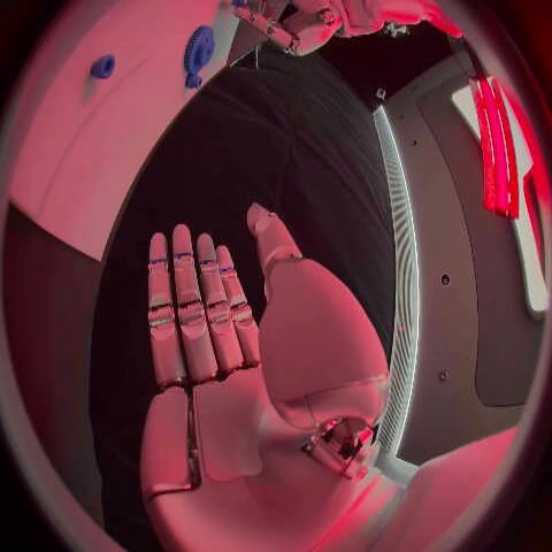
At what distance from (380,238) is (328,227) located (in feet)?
2.440

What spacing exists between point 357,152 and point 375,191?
35.6 centimetres

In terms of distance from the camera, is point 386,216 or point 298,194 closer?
point 298,194

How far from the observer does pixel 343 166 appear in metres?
0.982

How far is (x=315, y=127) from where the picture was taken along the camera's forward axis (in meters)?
0.861

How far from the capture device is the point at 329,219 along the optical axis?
83.7cm

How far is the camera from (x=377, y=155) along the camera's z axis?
1.454 metres

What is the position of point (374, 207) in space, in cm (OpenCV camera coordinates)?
(93.0, -49.8, 118.3)

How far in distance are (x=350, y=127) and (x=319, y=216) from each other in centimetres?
113.6

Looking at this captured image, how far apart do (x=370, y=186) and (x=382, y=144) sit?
1.077 meters

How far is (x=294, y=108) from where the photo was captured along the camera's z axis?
0.769 metres

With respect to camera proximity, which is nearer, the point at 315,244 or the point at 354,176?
the point at 315,244

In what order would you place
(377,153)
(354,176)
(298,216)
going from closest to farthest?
(298,216) < (354,176) < (377,153)

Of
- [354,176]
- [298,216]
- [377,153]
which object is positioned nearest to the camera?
[298,216]

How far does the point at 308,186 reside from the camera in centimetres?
76.6

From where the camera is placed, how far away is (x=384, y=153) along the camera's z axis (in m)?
1.534

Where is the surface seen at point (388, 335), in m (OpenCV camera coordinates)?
(1.073, 0.444, 1.160)

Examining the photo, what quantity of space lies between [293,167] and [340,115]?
1031 mm

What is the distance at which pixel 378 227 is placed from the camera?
119.0cm

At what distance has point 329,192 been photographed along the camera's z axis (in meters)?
0.861

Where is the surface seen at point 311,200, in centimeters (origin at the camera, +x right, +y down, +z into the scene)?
(20.4, -31.7, 76.7)

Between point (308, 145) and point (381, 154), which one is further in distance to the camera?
point (381, 154)

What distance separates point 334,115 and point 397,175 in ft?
3.602
